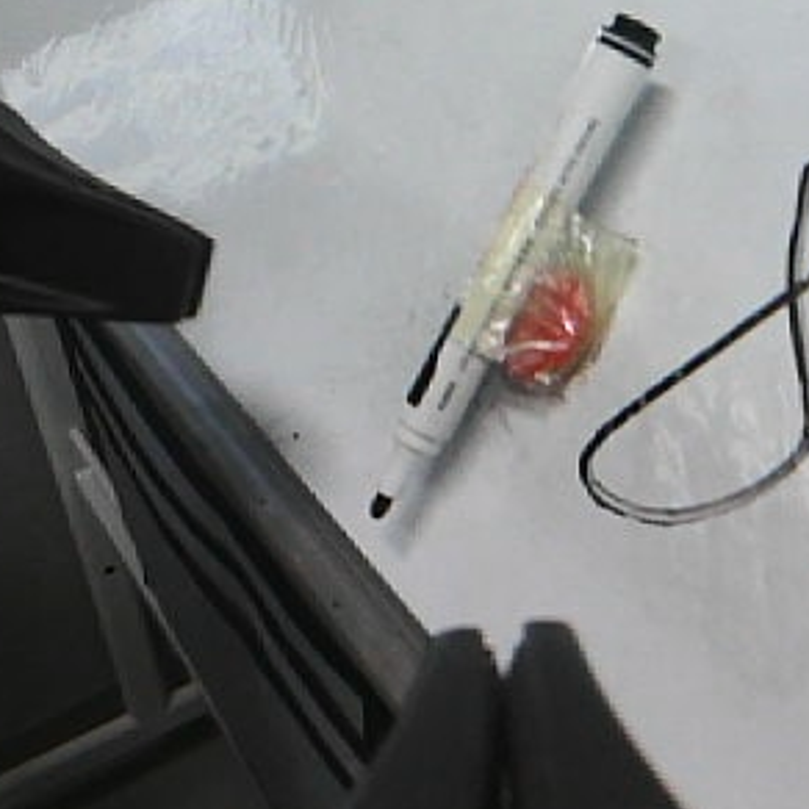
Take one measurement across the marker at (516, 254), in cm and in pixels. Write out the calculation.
Real size ≈ 13.5 cm
Edges: (377, 516), (640, 22)
Apparent size = √((640 − 377)² + (516 − 22)²) = 560 px
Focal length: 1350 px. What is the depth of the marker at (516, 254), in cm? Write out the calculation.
Depth = focal length × real size ÷ apparent size = 1350 × 13.5 ÷ 560 = 32.5 cm
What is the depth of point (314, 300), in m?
0.411
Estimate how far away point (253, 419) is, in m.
0.416
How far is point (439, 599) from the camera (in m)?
0.340
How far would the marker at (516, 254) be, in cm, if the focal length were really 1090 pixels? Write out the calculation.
Depth = focal length × real size ÷ apparent size = 1090 × 13.5 ÷ 560 = 26.3 cm
